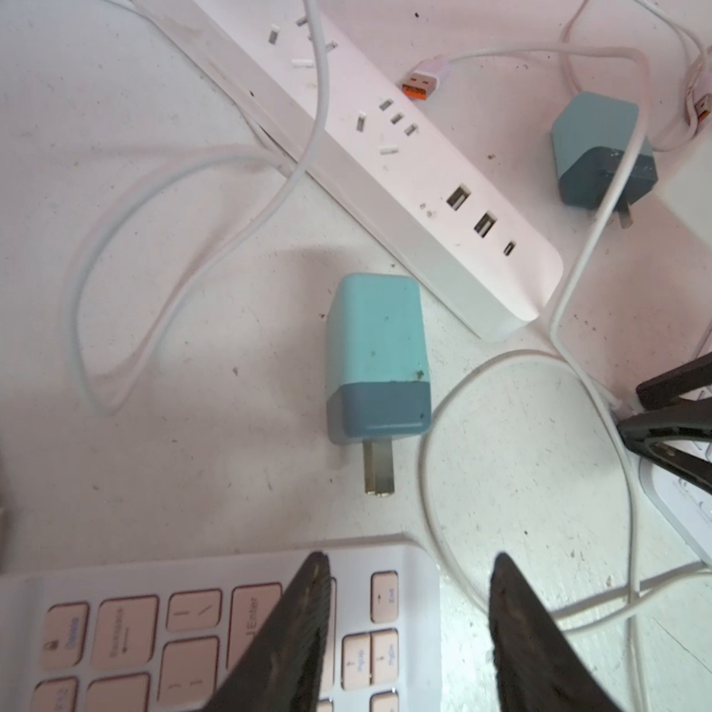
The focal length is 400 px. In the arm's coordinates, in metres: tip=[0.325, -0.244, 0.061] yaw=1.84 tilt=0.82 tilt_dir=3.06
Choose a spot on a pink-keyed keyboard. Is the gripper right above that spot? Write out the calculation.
Pink-keyed keyboard: at (142, 635)
Where the gripper would land: (360, 545)
Offset right in the image ≈ -0.062 m
Offset up in the image ≈ -0.019 m
Image right, in the arm's axes = (cos(yaw), sin(yaw)) = (cos(1.84), sin(1.84)) = (-0.266, 0.964)
Image up, in the arm's axes = (-sin(yaw), cos(yaw)) = (-0.964, -0.266)
Move = offset right × image right + offset up × image up = -0.062 × (-0.266, 0.964) + (-0.019) × (-0.964, -0.266) = (0.035, -0.055) m
New position = tip + move = (0.325, -0.244) + (0.035, -0.055) = (0.360, -0.299) m
Distance to move = √(0.035² + (-0.055)²) = 0.065 m
Lined up (within 0.02 m)? 0.065 ≥ 0.02, so no
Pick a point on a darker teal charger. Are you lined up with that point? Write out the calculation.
Darker teal charger: at (600, 150)
Where the gripper would land: (360, 545)
Offset right in the image ≈ 0.103 m
Offset up in the image ≈ 0.156 m
Image right, in the arm's axes = (cos(yaw), sin(yaw)) = (cos(1.84), sin(1.84)) = (-0.266, 0.964)
Image up, in the arm's axes = (-sin(yaw), cos(yaw)) = (-0.964, -0.266)
Move = offset right × image right + offset up × image up = 0.103 × (-0.266, 0.964) + 0.156 × (-0.964, -0.266) = (-0.178, 0.058) m
New position = tip + move = (0.325, -0.244) + (-0.178, 0.058) = (0.147, -0.186) m
Distance to move = √((-0.178)² + 0.058²) = 0.187 m
Lined up (within 0.02 m)? 0.187 ≥ 0.02, so no
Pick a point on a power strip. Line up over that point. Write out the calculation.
Power strip: at (389, 159)
Where the gripper would land: (360, 545)
Offset right in the image ≈ 0.002 m
Offset up in the image ≈ 0.126 m
Image right, in the arm's axes = (cos(yaw), sin(yaw)) = (cos(1.84), sin(1.84)) = (-0.266, 0.964)
Image up, in the arm's axes = (-sin(yaw), cos(yaw)) = (-0.964, -0.266)
Move = offset right × image right + offset up × image up = 0.002 × (-0.266, 0.964) + 0.126 × (-0.964, -0.266) = (-0.122, -0.032) m
New position = tip + move = (0.325, -0.244) + (-0.122, -0.032) = (0.203, -0.276) m
Distance to move = √((-0.122)² + (-0.032)²) = 0.126 m
Lined up before moving (within 0.02 m)? 0.126 ≥ 0.02, so no
